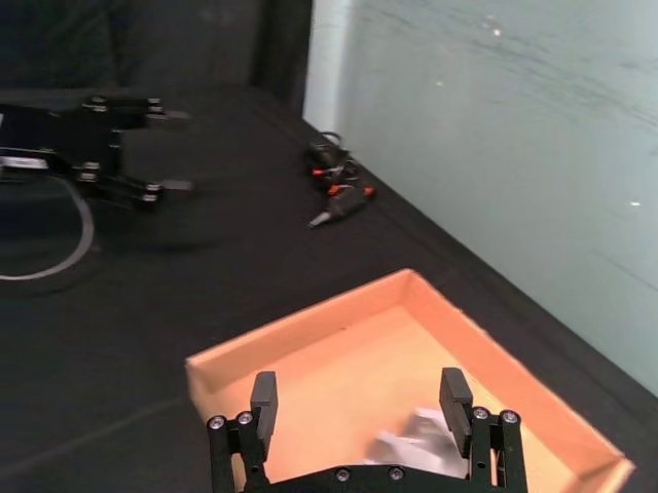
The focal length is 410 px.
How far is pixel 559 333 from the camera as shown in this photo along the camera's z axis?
0.388m

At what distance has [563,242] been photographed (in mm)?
654

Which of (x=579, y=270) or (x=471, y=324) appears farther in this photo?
(x=579, y=270)

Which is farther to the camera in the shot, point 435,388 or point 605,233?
point 605,233

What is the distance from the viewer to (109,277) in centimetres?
34.9

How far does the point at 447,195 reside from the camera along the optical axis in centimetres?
83.7

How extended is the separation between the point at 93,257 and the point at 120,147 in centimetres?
11.5

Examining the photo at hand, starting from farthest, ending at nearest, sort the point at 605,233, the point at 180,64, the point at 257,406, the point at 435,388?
the point at 180,64, the point at 605,233, the point at 435,388, the point at 257,406

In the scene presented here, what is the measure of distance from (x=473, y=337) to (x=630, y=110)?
442mm

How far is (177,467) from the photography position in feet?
0.787

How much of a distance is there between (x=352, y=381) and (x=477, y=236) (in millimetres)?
578

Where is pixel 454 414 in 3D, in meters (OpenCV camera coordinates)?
(0.045, 0.059, 0.142)

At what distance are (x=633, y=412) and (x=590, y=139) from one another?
1.347 ft

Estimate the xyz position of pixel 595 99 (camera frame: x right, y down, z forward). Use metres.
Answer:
(0.379, -0.211, 0.569)

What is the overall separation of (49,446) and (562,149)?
70.6 cm

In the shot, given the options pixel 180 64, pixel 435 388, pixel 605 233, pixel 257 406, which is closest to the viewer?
pixel 257 406

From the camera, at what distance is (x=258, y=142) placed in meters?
0.606

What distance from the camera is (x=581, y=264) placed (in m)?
0.638

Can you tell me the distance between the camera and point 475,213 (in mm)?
790

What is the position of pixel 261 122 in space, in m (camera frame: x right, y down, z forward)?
(-0.109, -0.204, 0.661)

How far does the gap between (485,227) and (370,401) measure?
22.55 inches

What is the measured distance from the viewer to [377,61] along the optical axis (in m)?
0.917
